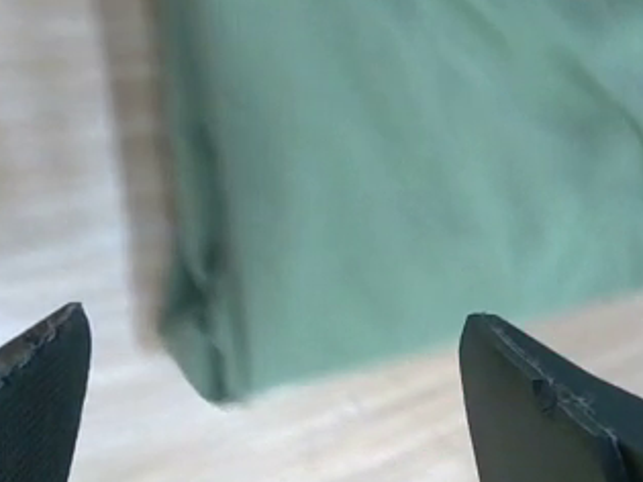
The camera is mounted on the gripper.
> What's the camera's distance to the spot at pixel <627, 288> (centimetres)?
~28.1 centimetres.
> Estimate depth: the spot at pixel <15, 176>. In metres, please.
~0.210 metres.
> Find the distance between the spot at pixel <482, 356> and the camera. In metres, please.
~0.133 metres.
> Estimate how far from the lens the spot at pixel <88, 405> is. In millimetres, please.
~236 millimetres.
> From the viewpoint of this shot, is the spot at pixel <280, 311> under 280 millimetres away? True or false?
True.
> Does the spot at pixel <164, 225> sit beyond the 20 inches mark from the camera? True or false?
False.
